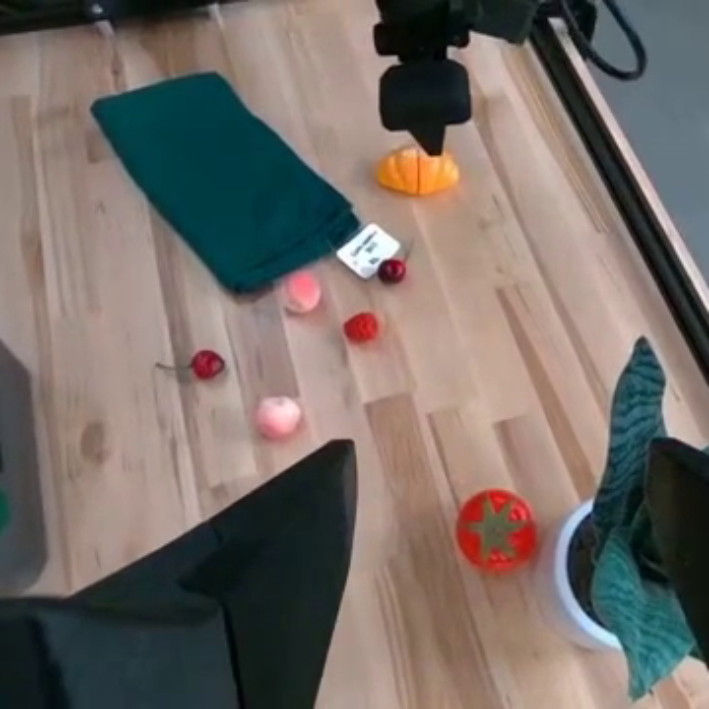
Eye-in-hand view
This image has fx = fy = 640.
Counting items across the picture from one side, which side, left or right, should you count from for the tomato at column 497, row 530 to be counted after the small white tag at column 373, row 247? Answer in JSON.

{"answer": "left"}

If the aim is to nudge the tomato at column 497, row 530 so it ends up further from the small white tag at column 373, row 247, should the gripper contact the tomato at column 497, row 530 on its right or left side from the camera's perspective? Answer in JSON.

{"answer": "left"}

